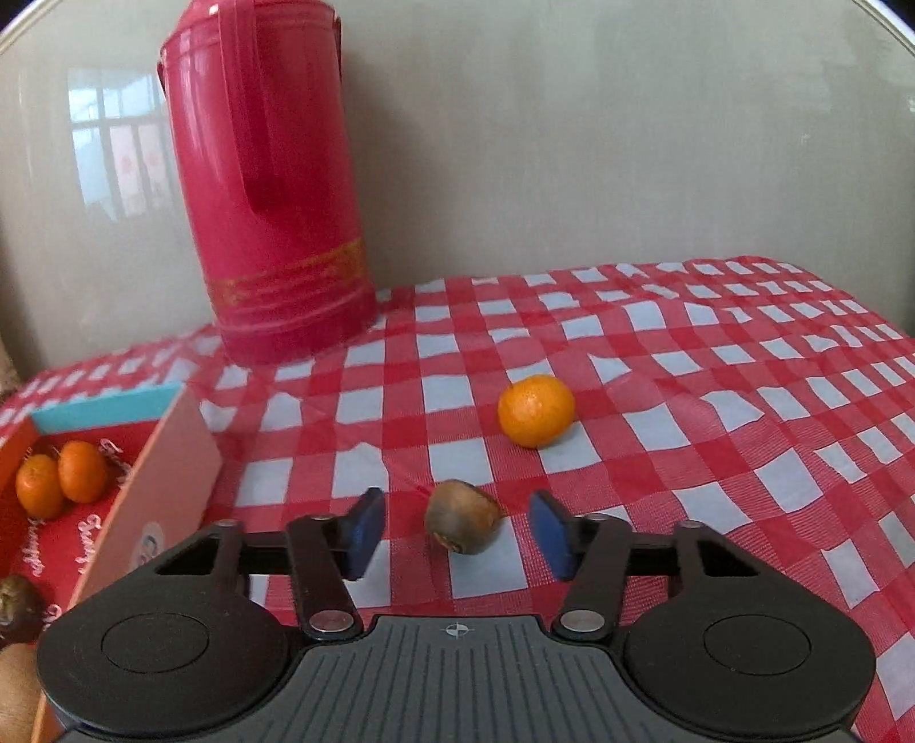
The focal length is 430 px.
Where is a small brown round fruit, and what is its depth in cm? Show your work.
Position in the image: (462, 514)
Opposite edges: (428, 503), (495, 534)
Apparent span = √((495 − 428)² + (534 − 503)²) = 74 px
True span ≈ 2.9 cm
Distance from the camera = focal length × true span / apparent span = 430 × 2.9 / 74 = 16.9 cm
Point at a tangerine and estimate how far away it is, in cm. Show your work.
Position in the image: (535, 408)
Opposite edges: (500, 426), (573, 396)
Apparent span = √((573 − 500)² + (426 − 396)²) = 79 px
True span ≈ 4.0 cm
Distance from the camera = focal length × true span / apparent span = 430 × 4.0 / 79 = 21.8 cm
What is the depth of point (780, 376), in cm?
24.9
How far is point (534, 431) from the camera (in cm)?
20.6
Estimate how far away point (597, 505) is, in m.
0.185
